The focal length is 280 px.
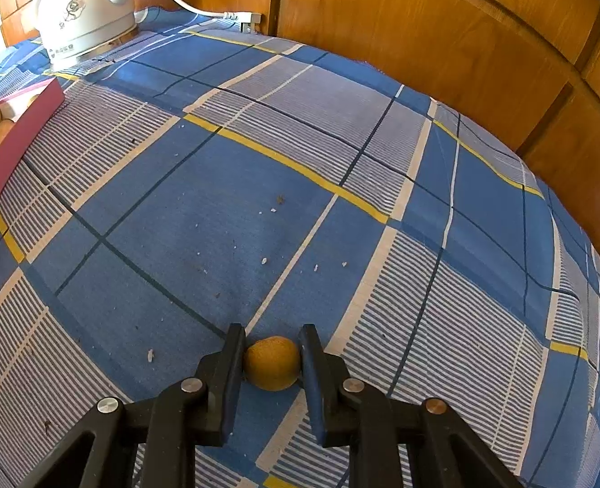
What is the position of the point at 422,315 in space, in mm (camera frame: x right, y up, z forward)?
(70, -39, 142)

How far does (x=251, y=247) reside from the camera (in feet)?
0.47

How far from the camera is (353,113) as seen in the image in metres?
0.22

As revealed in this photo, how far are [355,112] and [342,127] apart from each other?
1.19 inches

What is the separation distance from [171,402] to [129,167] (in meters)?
0.15

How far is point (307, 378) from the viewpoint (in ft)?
0.31

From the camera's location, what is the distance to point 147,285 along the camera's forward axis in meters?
0.12

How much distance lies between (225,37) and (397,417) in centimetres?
40.0

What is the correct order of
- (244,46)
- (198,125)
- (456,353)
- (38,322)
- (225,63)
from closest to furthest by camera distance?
(38,322) → (456,353) → (198,125) → (225,63) → (244,46)

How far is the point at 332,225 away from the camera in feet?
0.52

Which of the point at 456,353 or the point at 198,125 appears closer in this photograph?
the point at 456,353

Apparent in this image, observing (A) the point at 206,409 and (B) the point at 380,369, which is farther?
(B) the point at 380,369

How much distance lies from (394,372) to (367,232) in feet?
0.26

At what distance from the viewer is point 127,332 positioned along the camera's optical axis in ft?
0.35

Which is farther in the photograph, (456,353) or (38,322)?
(456,353)

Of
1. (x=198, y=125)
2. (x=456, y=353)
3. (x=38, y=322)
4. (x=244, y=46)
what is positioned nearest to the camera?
(x=38, y=322)

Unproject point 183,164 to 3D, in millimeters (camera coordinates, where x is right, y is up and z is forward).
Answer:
(-74, 52, 162)

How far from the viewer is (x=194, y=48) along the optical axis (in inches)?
9.77

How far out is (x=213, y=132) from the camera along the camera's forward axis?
0.18 meters

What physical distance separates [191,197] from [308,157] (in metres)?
0.08

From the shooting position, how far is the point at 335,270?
0.476 feet

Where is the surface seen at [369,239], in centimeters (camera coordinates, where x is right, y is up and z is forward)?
(4.0, 0.3, 15.9)

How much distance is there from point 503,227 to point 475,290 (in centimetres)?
8.3
